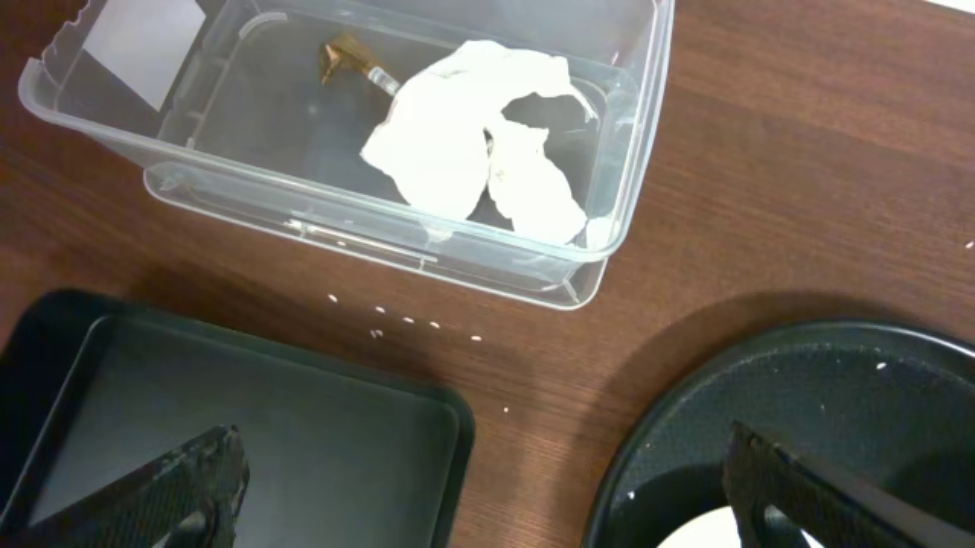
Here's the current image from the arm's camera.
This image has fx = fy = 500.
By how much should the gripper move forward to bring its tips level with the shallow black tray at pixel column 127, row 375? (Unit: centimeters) ~18.4 cm
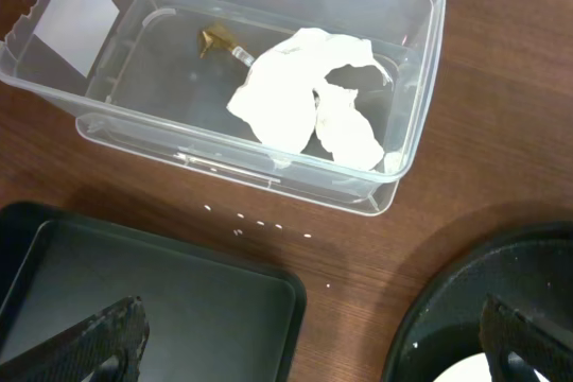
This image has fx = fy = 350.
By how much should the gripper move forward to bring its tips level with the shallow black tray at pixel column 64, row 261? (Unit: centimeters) ~18.4 cm
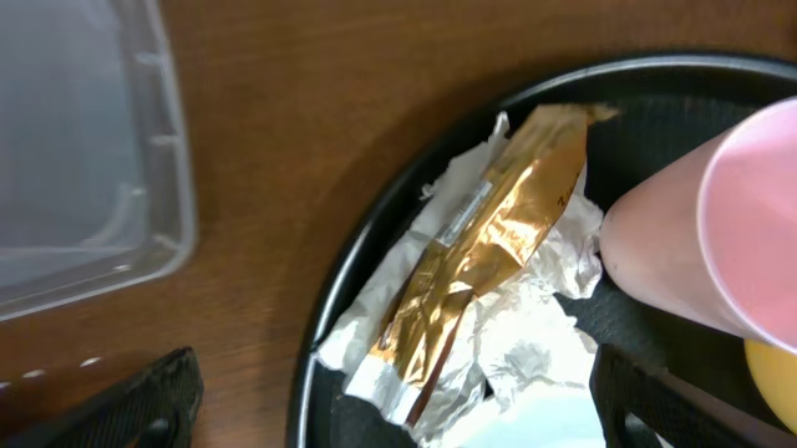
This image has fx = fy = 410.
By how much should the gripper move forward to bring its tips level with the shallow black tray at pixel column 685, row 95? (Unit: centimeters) ~14.5 cm
